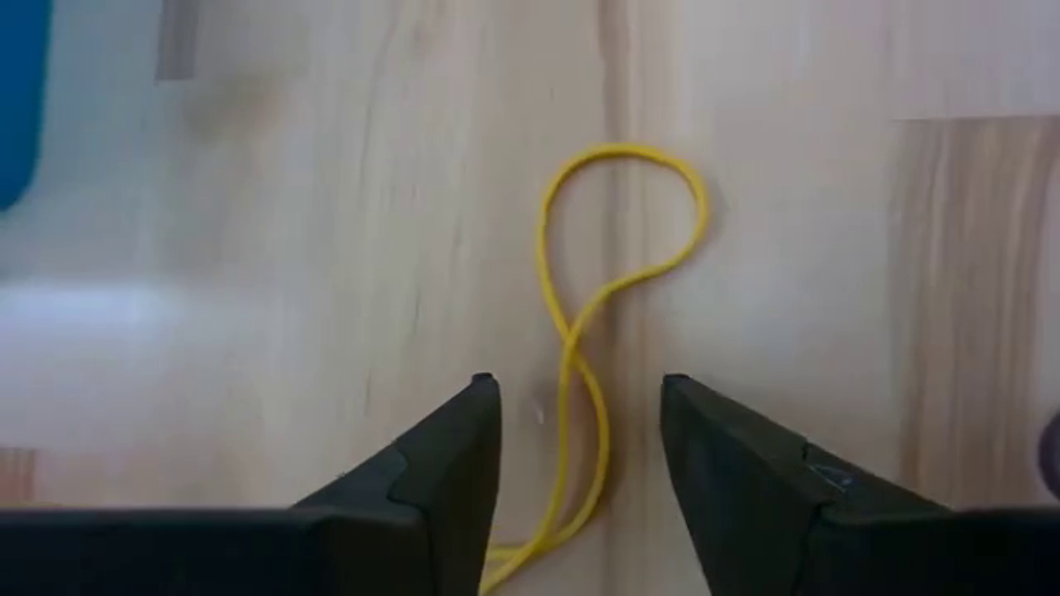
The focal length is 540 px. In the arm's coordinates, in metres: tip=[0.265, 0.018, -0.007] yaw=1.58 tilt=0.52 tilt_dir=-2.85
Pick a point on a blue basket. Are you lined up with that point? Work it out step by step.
Blue basket: pixel (27, 85)
Where the gripper would land: (585, 396)
Error right in the picture ≈ -0.144 m
Error up in the picture ≈ 0.079 m
Picture right, in the arm's axes = (cos(yaw), sin(yaw)) = (cos(1.58), sin(1.58)) = (-0.009, 1.000)
Picture up, in the arm's axes = (-sin(yaw), cos(yaw)) = (-1.000, -0.009)
Move = error right × picture right + error up × picture up = -0.144 × (-0.009, 1.000) + 0.079 × (-1.000, -0.009) = (-0.078, -0.145) m
Target = tip + move = (0.265, 0.018) + (-0.078, -0.145) = (0.187, -0.127) m
Distance to move = √((-0.078)² + (-0.145)²) = 0.165 m
Lined up (within 0.02 m)? 0.165 ≥ 0.02, so no
